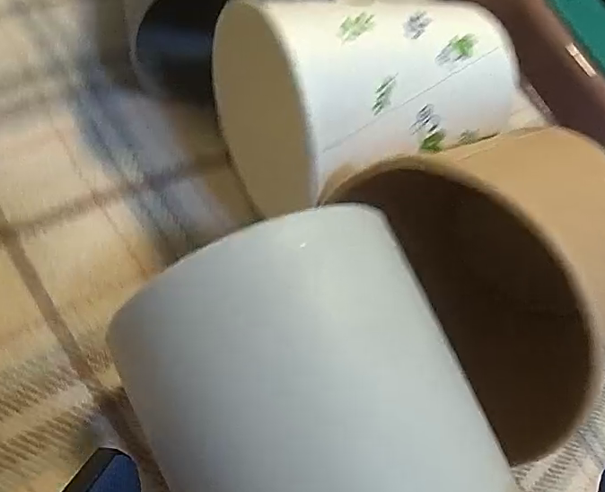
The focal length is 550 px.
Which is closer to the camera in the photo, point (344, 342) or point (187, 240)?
point (344, 342)

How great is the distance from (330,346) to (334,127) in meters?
0.064

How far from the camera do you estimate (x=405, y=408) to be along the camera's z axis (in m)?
0.090

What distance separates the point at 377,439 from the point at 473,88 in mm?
115

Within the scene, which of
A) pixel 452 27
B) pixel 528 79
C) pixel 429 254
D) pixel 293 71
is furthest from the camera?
pixel 528 79

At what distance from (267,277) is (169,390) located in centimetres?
2.8

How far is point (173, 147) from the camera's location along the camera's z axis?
18.6cm

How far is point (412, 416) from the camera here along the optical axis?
0.090 m

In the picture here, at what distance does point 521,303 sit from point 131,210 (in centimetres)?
14.8

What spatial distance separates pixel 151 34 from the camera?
0.174 metres

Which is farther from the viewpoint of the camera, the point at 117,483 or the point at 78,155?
the point at 78,155

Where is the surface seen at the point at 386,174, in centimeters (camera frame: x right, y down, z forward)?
(2.0, -1.8, 13.4)

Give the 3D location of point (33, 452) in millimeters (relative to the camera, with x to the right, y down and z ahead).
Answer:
(-70, 50, 123)

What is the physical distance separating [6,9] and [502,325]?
233 mm

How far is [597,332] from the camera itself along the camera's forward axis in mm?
106

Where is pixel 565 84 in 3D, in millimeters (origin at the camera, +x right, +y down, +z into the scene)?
(278, -181, 535)

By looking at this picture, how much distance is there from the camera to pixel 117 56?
0.197 m

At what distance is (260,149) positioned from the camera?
167 millimetres

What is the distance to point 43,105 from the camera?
6.82 inches

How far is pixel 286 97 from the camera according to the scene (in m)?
0.139

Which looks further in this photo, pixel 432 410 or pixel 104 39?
pixel 104 39

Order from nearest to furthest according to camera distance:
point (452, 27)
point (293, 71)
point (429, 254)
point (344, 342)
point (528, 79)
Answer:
point (344, 342), point (293, 71), point (452, 27), point (429, 254), point (528, 79)

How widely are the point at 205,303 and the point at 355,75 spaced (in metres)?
0.075
